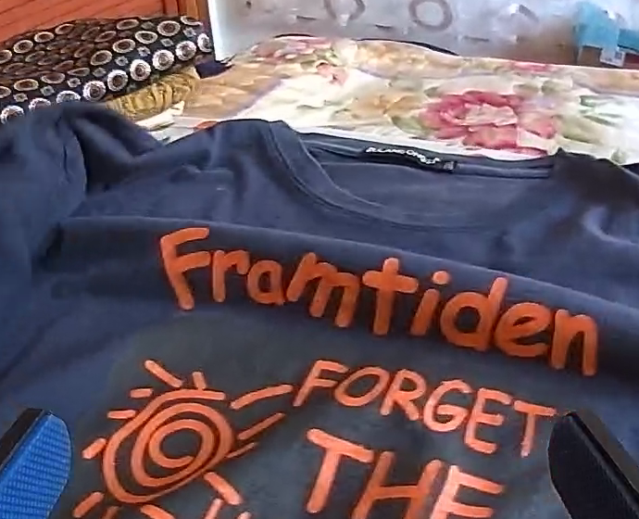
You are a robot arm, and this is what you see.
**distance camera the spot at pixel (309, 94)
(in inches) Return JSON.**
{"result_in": 44.2}

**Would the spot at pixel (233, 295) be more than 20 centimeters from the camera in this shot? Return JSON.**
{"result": true}

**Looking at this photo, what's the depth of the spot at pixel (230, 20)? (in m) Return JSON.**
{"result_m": 2.204}

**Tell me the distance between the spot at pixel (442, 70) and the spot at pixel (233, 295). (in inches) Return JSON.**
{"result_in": 43.6}

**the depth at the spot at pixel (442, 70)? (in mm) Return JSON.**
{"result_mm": 1253}

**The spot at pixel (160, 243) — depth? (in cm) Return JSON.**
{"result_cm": 30.5}

